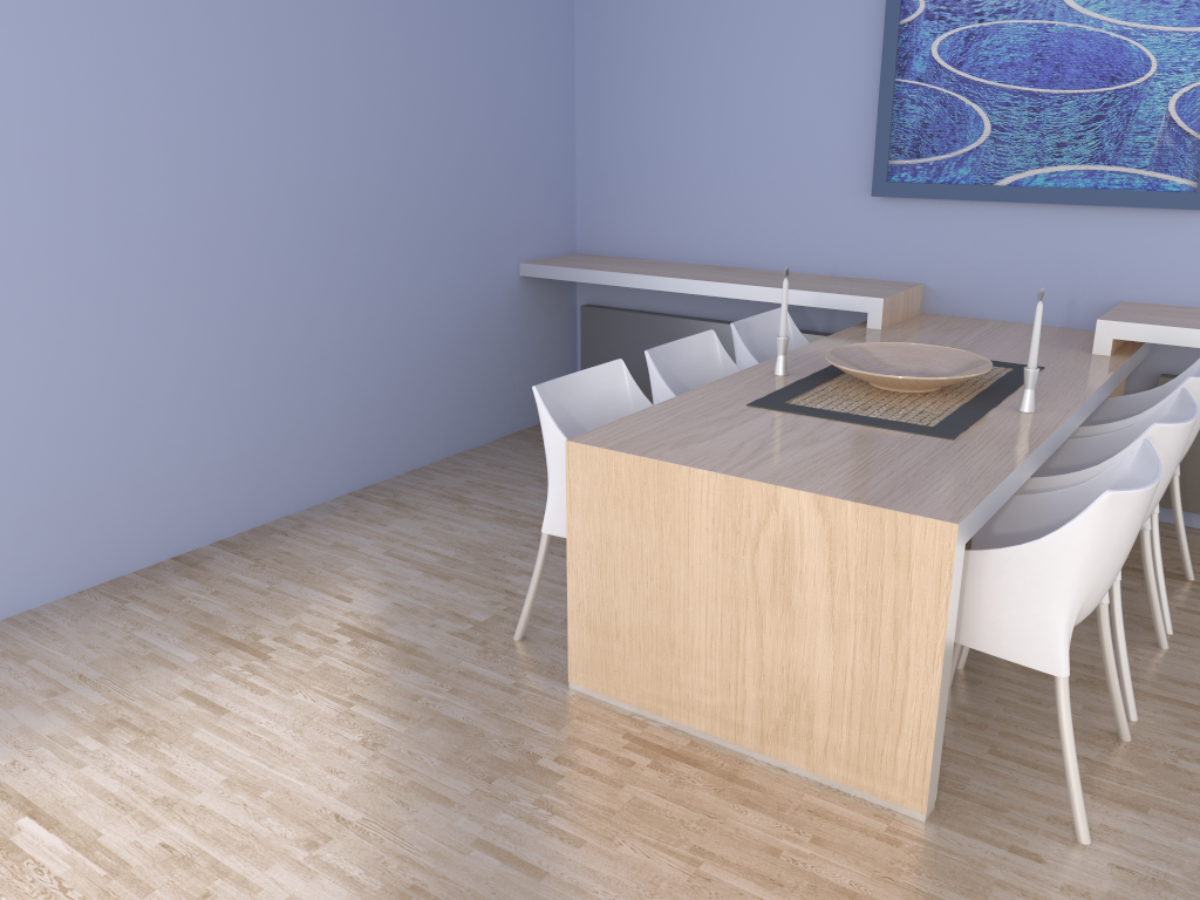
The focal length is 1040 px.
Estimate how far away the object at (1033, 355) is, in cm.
287.5
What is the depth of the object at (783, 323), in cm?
329.5
